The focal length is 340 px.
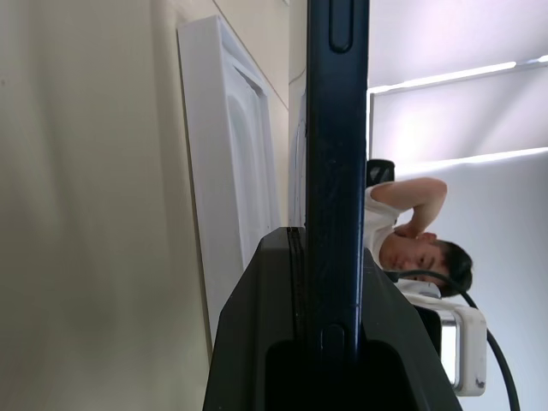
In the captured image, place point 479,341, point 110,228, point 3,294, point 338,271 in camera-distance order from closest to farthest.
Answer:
point 338,271 < point 3,294 < point 110,228 < point 479,341

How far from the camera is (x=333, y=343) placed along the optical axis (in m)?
0.059

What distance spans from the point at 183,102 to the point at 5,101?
100 mm

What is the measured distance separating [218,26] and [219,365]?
179 millimetres

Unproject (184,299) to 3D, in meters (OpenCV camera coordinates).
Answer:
(-0.043, 0.044, 0.161)

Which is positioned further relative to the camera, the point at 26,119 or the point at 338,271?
the point at 26,119

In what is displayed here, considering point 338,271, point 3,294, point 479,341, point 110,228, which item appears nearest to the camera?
point 338,271

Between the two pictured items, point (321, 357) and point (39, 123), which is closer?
point (321, 357)

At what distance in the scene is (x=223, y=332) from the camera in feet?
0.205

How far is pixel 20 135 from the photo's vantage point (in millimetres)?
94

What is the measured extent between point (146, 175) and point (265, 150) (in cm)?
17.4

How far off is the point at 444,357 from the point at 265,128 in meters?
0.225

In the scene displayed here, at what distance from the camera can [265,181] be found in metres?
0.305

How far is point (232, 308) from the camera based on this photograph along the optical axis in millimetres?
66

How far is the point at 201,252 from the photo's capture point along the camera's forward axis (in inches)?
7.42

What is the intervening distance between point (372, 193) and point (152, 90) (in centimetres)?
88.0

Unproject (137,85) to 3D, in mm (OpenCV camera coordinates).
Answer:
(-60, -54, 147)

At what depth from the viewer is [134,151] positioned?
0.458 ft

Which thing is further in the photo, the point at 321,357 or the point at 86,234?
the point at 86,234

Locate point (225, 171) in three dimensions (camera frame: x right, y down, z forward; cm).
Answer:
(-2.6, -2.0, 18.5)

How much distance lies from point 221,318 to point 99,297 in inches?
2.66

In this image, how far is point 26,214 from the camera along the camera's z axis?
9.3 cm

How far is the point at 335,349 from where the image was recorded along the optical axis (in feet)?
0.192
